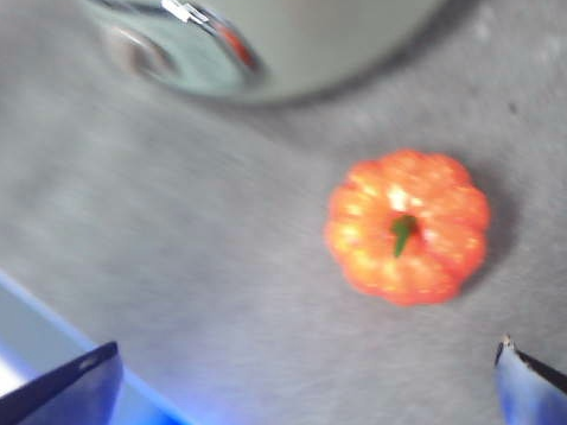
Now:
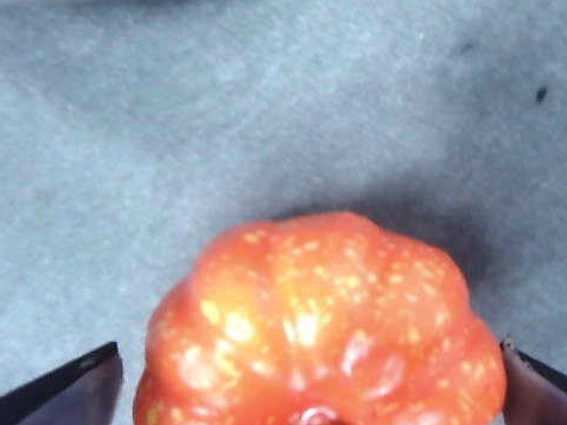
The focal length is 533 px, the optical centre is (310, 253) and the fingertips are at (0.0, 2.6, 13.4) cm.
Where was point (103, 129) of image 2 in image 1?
[308, 150]
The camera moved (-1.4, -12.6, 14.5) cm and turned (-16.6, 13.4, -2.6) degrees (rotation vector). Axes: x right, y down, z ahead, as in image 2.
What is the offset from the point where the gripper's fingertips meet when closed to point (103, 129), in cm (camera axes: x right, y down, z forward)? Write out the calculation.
In image 1: (308, 150)
Lens distortion: small
Without the rotation = (308, 150) rotated by (16.6, -13.4, 2.6) degrees = (182, -35)
Parallax in y = -35 - 129 = -164 px
Pixels from centre = -35 - 253 = -288 px
Depth = (focal length · move down - pixels from centre · move ahead) / parallax = (533 · (-12.6) - (-288) · 14.5) / (-164) = (-6715.8 - (-4176)) / (-164) = -2539.8 / (-164) = 15.5 cm
Right of the camera = (x - centre x) · depth / focal length = (103 - 310) · 15.5 / 533 = -6.0 cm
Down from the camera = (y - centre y) · depth / focal length = (129 - 253) · 15.5 / 533 = -3.6 cm
Offset = (right, down, depth) - fingertips = (-6.0, -3.6, 15.5) - (0.0, 2.6, 13.4) = (-6.0, -6.2, 2.1) cm
Is that point where the fingertips would close? no
